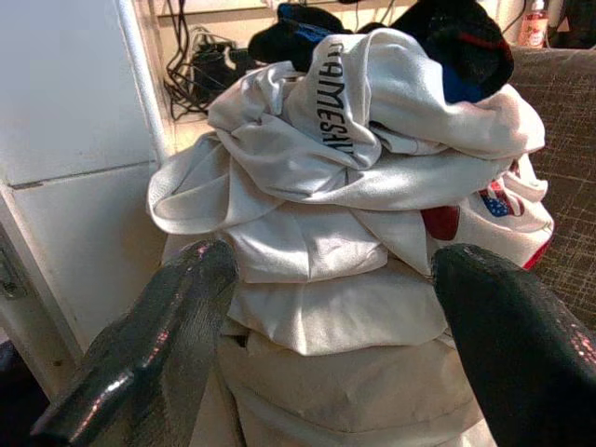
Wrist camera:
Estimate the real-world distance between point (206, 357) and point (21, 254). Tell me briefly.
=> ~30.6 cm
Estimate the camera's range to point (235, 350). Tell me briefly.
=> Around 29.4 cm.
Range to point (74, 55)? Tell me briefly.
=> Looks like 26.7 cm.
Point (409, 430) and point (347, 159): which of them is farther from the lens? Tell me briefly.
=> Point (409, 430), by depth.
Point (21, 254) or point (206, 357), which one's closer? Answer in a sentence.
=> Point (206, 357) is closer to the camera.
I'd like the distance from the camera to point (498, 40). Answer in a sentence.
=> The depth is 21.2 cm.
Based on this photo, what's the distance between point (347, 159) and point (409, 430)? Tell me briefly.
=> Approximately 22.2 cm.
Tell me the distance between point (235, 350) and point (498, 40). Tell me briefly.
=> Roughly 27.4 cm.
